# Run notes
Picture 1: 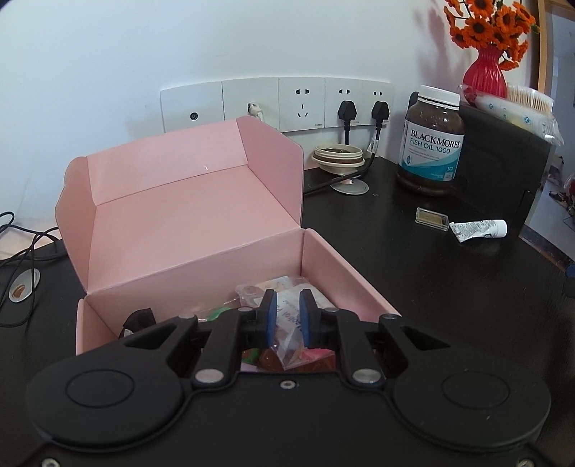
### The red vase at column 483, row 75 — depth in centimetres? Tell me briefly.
I'd say 39.2 cm.

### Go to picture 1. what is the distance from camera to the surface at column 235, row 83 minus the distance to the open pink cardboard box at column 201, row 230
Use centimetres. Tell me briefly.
13.3 cm, approximately.

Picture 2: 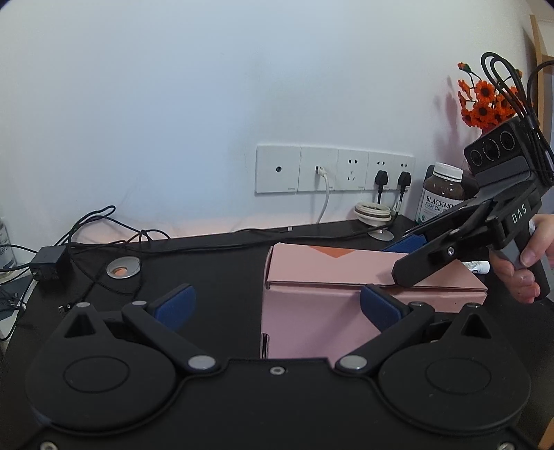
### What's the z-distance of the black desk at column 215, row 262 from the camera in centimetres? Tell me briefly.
37.8 cm or so.

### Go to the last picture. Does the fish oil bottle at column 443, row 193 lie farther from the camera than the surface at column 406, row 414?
Yes.

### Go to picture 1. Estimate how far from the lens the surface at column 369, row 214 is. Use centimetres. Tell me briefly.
Around 33.0 cm.

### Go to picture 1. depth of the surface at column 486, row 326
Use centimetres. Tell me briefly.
About 18.3 cm from the camera.

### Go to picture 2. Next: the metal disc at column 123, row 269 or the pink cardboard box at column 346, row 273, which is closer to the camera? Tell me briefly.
The pink cardboard box is the nearer one.

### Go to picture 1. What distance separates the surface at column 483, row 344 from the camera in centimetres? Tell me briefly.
16.8 cm from the camera.

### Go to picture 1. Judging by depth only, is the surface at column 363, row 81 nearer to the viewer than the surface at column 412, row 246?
No.

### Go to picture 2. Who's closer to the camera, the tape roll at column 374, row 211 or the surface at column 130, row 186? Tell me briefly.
Should be the surface at column 130, row 186.

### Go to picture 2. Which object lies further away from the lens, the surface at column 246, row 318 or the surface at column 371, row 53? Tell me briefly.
Farther: the surface at column 371, row 53

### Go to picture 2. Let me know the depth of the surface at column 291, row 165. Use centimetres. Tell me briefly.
Roughly 48.4 cm.

